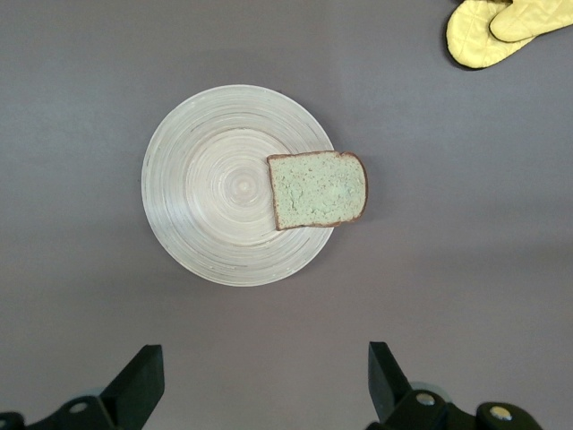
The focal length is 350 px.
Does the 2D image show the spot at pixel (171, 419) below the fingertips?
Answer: yes
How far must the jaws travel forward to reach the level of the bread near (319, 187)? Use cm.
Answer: about 35.0 cm
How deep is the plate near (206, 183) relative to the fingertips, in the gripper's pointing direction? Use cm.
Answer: about 39.3 cm
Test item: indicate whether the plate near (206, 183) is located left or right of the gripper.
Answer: left
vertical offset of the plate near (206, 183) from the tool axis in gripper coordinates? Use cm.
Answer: up: 8.5 cm
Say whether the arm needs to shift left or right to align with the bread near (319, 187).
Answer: right
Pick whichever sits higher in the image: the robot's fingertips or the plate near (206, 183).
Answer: the plate near (206, 183)
